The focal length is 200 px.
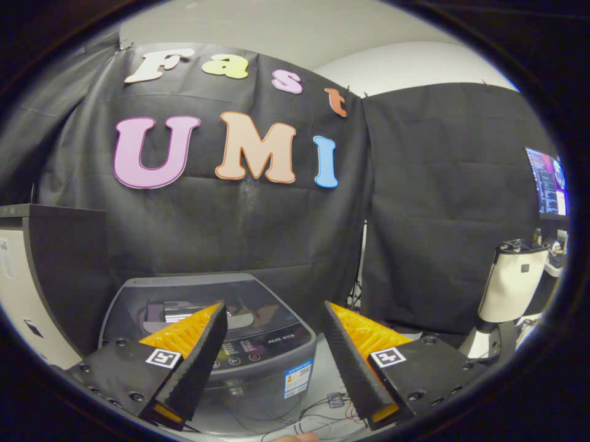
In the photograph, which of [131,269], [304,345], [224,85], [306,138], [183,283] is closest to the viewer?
[304,345]

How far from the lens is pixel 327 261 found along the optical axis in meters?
0.938

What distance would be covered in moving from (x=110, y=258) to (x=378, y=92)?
200.8 centimetres

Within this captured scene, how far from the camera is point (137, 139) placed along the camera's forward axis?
462 mm

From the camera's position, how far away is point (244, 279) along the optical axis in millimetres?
518

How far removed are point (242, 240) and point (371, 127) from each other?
120.2 cm

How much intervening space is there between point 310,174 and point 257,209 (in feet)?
1.040

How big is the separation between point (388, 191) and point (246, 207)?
848mm

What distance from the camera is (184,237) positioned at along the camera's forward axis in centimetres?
58.7

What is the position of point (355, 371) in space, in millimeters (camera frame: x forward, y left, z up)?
(64, -30, -79)

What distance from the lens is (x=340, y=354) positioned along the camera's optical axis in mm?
90

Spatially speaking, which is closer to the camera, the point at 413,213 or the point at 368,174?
the point at 413,213

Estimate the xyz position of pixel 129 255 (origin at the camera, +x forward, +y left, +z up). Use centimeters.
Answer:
(48.4, 53.4, -12.4)

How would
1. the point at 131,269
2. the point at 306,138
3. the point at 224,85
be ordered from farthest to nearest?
the point at 306,138 > the point at 224,85 > the point at 131,269

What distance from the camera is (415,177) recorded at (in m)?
0.995

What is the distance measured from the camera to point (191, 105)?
547mm

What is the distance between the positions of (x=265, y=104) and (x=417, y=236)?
3.546 feet

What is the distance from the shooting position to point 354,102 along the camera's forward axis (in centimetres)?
119.4

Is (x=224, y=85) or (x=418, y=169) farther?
(x=418, y=169)

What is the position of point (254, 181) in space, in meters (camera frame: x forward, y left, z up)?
(0.710, 0.147, 0.167)

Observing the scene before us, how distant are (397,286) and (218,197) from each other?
1133 mm

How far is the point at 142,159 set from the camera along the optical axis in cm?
48.6
